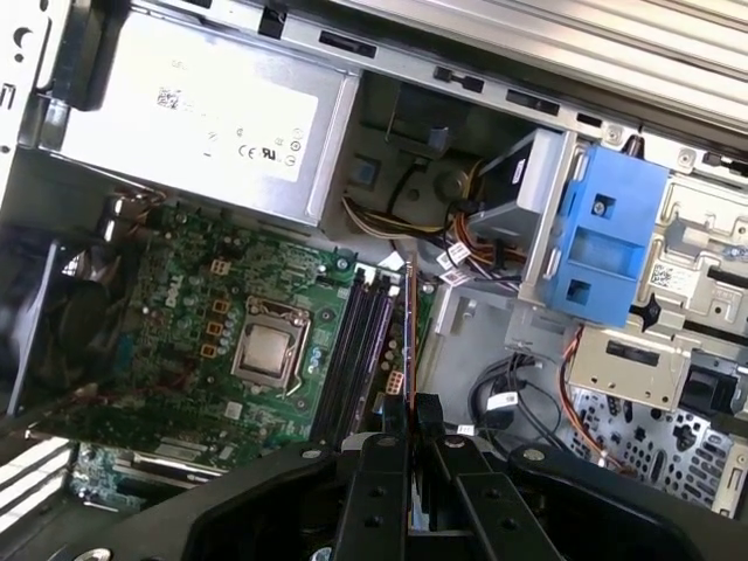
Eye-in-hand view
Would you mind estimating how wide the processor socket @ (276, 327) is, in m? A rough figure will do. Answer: 0.05
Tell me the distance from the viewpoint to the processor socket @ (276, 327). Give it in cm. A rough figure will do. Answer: 37
